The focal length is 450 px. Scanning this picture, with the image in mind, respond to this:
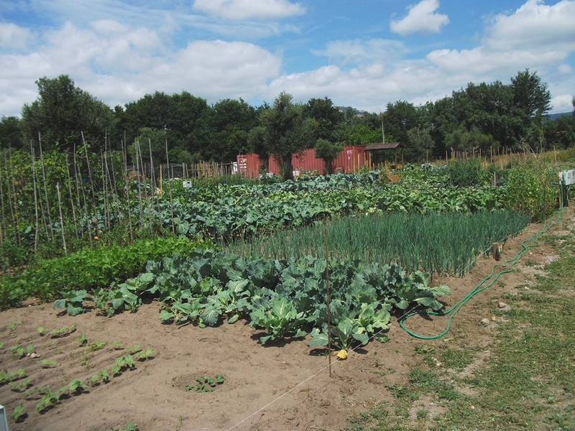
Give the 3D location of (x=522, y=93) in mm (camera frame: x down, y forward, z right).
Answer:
(-11560, 42188, 22137)

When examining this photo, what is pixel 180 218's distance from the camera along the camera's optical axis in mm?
7699

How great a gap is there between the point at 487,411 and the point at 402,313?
156 centimetres

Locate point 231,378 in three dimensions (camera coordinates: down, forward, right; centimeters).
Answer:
(112, 309, -39)

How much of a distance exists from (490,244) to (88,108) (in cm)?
1804

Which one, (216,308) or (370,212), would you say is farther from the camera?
(370,212)

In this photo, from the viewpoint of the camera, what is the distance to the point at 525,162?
9797mm

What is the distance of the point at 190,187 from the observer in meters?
14.6

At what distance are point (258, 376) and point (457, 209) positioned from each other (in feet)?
22.6

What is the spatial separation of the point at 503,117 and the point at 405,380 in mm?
43335

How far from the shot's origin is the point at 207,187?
15023mm

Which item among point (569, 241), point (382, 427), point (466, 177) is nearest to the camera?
point (382, 427)

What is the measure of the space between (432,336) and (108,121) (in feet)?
68.2

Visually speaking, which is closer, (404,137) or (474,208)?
(474,208)

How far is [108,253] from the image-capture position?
5.11 meters

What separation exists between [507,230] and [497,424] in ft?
16.1

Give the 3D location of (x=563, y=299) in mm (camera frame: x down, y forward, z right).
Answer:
(851, 4543, 2800)

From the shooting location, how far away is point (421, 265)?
543 centimetres

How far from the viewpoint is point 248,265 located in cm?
461

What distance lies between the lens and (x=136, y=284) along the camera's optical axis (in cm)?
464

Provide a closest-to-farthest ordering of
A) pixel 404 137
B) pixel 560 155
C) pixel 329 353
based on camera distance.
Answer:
1. pixel 329 353
2. pixel 560 155
3. pixel 404 137

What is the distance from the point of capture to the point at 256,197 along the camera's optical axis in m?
11.4
